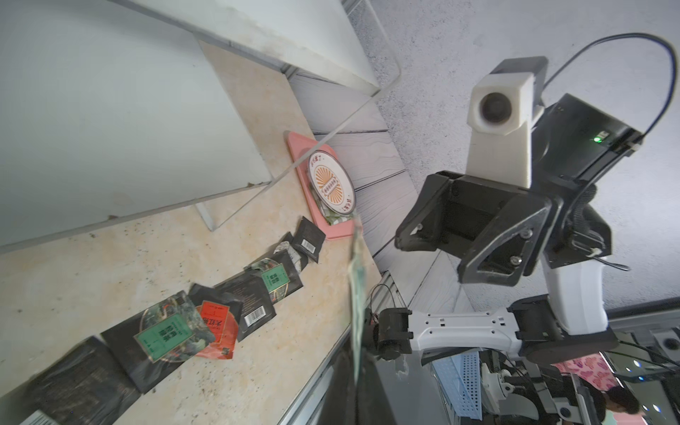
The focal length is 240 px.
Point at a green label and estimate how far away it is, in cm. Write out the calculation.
Position in the image: (159, 338)
Edges: (156, 323), (173, 348)
Size in the image = sqrt((173 - 156)^2 + (348 - 323)^2) = 30 px
True size ≈ 3.5 cm
Depth = focal length * true size / size in the image = 240 * 3.5 / 30 = 28.0 cm
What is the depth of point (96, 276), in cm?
26.6
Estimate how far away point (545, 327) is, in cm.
40.4
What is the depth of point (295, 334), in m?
0.449
